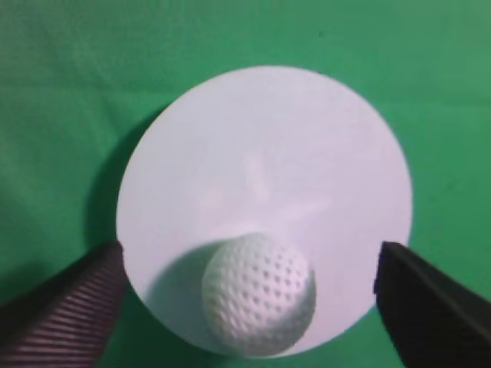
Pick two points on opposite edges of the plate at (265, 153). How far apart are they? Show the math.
Real span ~ 12.1 cm
Opposite edges: (118, 198), (410, 221)
Span in the image = sqrt((410 - 118)**2 + (221 - 198)**2) = 293 px
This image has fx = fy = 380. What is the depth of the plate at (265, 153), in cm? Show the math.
Depth = focal length * real span / span in the image = 380 * 12.1 / 293 = 15.7 cm
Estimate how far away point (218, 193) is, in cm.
15.5
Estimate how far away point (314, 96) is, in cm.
15.1
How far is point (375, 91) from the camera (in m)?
0.156
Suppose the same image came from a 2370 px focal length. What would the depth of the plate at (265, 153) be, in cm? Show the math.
Depth = focal length * real span / span in the image = 2370 * 12.1 / 293 = 97.9 cm
